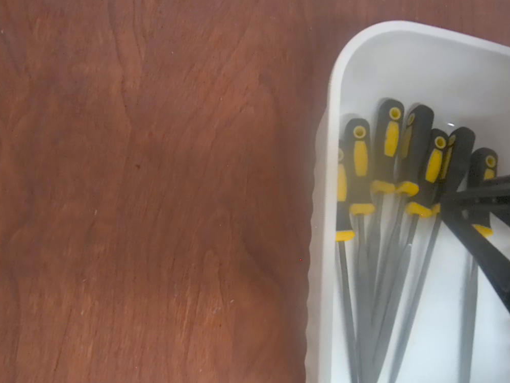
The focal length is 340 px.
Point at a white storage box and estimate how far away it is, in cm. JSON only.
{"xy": [484, 85], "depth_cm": 22.7}
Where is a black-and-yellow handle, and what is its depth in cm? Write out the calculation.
Location: (358, 129)
Edges: (355, 118), (362, 214)
Size in pixels = √((362 − 355)² + (214 − 118)²) = 96 px
Actual size ≈ 6.3 cm
Distance = focal length × actual size / size in pixels = 340 × 6.3 / 96 = 22.3 cm
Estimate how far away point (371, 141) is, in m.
0.24
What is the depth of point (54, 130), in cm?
20.5
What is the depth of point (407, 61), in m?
0.22
